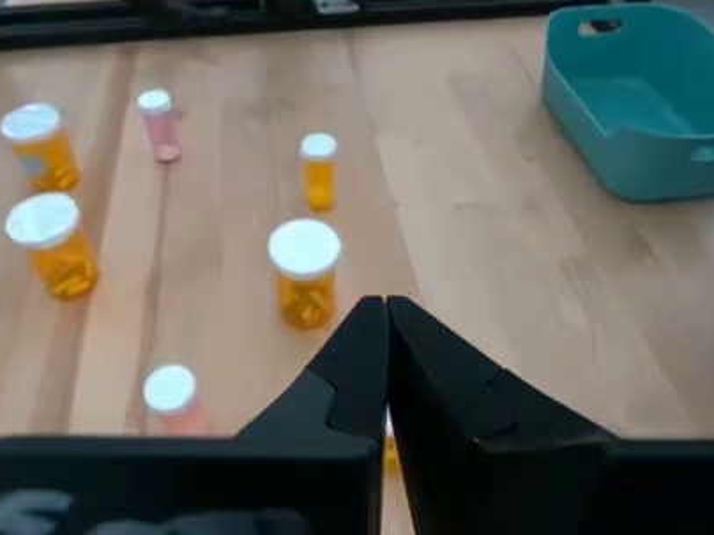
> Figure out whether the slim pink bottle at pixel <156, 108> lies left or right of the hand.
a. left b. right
a
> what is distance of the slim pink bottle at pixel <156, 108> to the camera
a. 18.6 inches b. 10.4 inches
a
